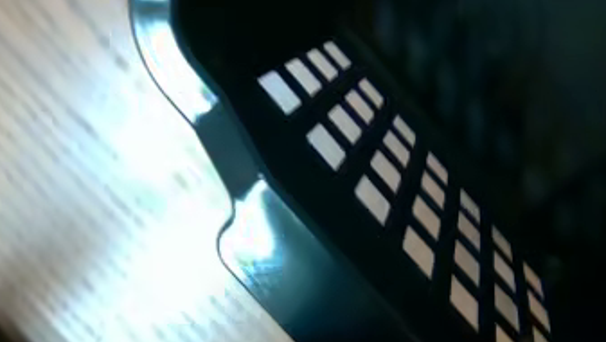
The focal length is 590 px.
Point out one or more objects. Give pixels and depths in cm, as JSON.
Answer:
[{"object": "black container", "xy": [463, 171], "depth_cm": 15.8}]

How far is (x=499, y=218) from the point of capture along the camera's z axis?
0.520 ft

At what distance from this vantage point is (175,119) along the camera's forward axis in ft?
0.58

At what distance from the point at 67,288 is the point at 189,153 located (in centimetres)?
7.1

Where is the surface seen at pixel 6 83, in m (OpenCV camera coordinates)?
(-0.096, -0.028, 0.186)

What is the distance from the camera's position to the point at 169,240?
0.619 feet

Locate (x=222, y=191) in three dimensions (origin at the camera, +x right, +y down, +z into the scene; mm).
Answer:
(-25, 6, 180)

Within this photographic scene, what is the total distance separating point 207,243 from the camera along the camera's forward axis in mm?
186

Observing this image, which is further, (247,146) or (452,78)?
(452,78)

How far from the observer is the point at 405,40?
155 mm

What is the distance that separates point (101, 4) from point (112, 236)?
0.245 ft

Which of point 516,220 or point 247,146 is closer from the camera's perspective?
point 247,146

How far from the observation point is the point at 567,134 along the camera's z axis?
15.4 centimetres

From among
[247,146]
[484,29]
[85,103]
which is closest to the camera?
[247,146]

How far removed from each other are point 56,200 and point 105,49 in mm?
55

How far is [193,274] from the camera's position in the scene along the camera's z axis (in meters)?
0.19

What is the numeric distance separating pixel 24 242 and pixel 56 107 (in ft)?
0.17

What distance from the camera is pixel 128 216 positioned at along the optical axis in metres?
0.19
